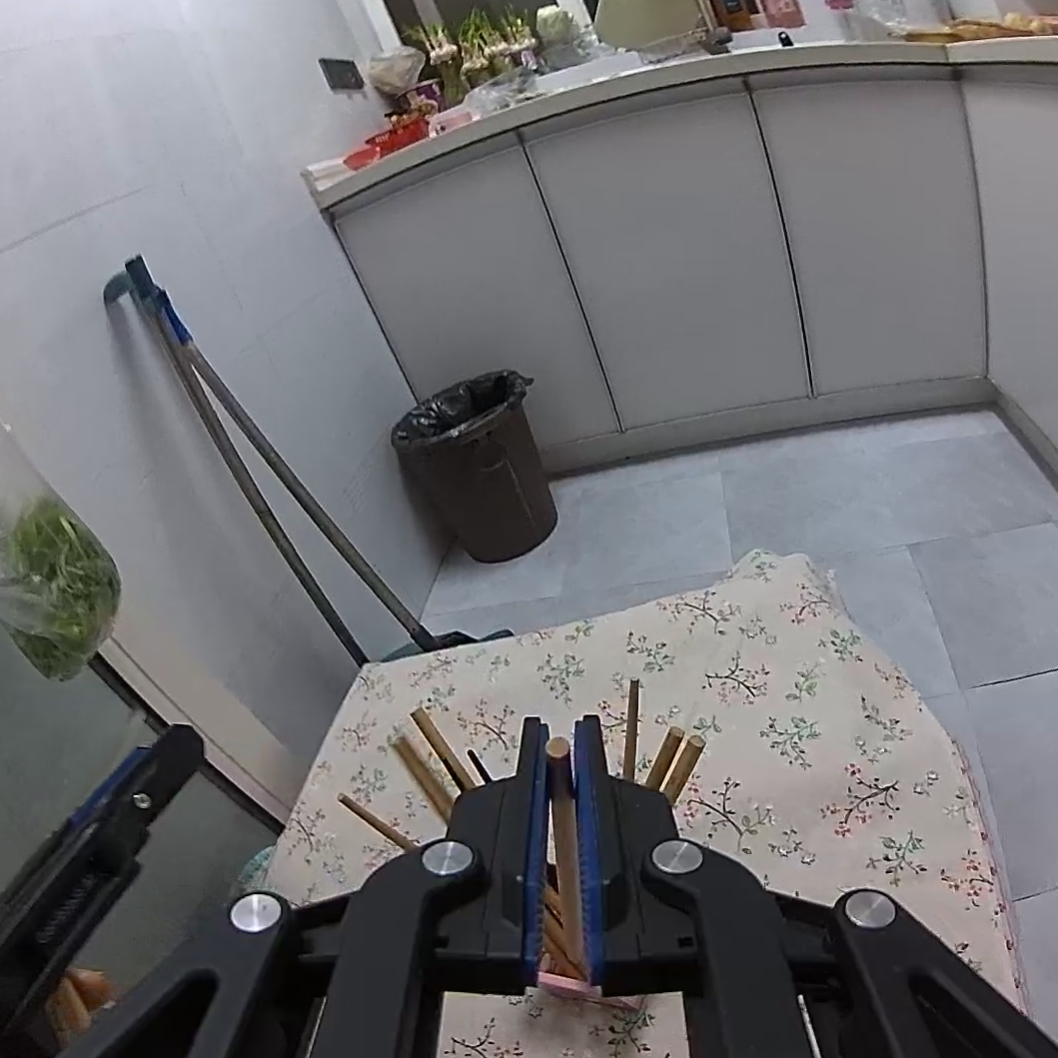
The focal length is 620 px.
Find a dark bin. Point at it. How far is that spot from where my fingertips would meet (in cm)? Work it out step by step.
Where the fingertips would meet: pixel (567, 757), depth ≈ 12.9 cm
Dark bin: pixel (464, 443), depth ≈ 102.6 cm
Forward = object depth - fingertip depth = 102.6 - 12.9 = 89.7 cm
Right of the fingertips ≈ -16.9 cm
Down from the fingertips ≈ -28.4 cm
Distance = sqrt(forward^2 + right^2 + down^2) = sqrt(89.7^2 + (-16.9)^2 + (-28.4)^2) = 95.6 cm
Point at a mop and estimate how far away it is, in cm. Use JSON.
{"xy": [181, 358], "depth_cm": 55.0}
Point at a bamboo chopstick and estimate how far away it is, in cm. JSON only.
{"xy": [425, 722], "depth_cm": 34.1}
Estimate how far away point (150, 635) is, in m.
0.47
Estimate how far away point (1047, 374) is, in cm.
76.3
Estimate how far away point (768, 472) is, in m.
1.17
